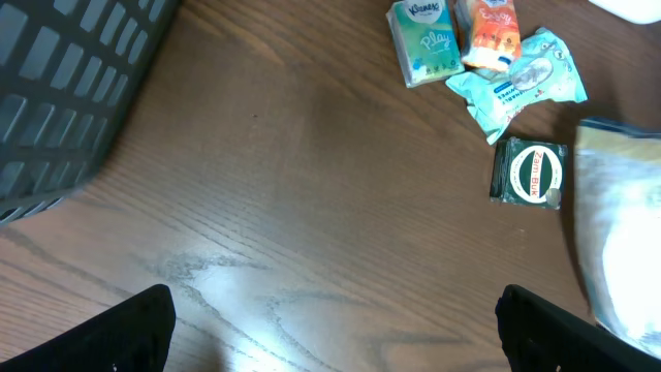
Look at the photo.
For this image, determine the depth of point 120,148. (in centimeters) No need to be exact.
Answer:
30 centimeters
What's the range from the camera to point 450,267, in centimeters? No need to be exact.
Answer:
34 centimeters
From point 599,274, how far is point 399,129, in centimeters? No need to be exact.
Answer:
26 centimeters
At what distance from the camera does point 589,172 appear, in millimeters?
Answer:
339 millimeters
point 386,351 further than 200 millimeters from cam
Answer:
yes
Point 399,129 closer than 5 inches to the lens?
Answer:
no
